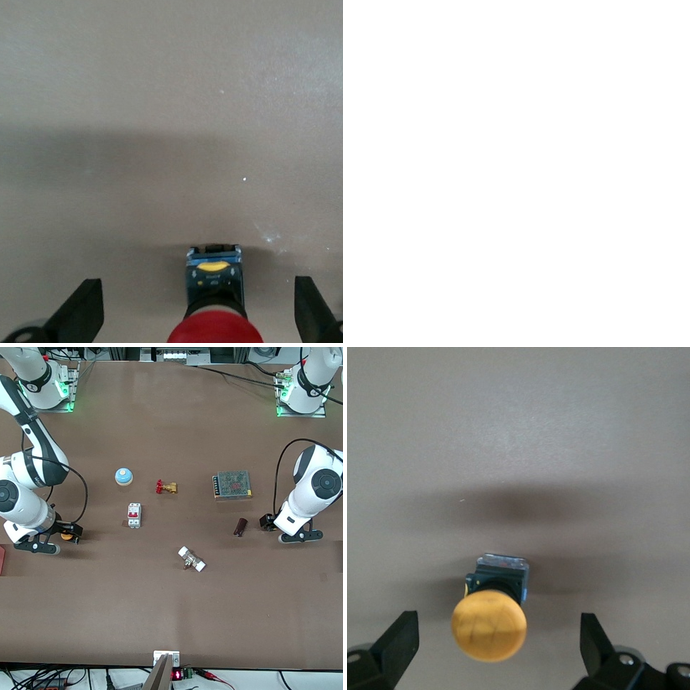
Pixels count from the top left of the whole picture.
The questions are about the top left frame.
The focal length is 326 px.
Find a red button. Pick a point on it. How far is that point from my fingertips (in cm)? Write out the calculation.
Where the fingertips would meet: pixel (200, 284), depth ~ 16.4 cm
Red button: pixel (216, 339), depth ~ 11.3 cm
Ahead = object depth - fingertip depth = 11.3 - 16.4 = -5.1 cm
Right of the fingertips ~ 0.9 cm
Down from the fingertips ~ 0.0 cm
Distance = sqrt(ahead**2 + right**2 + down**2) = sqrt((-5.1)**2 + 0.9**2 + 0.0**2) = 5.2 cm
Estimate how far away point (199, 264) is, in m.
0.160
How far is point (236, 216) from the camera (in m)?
0.188
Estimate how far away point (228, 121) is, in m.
0.181
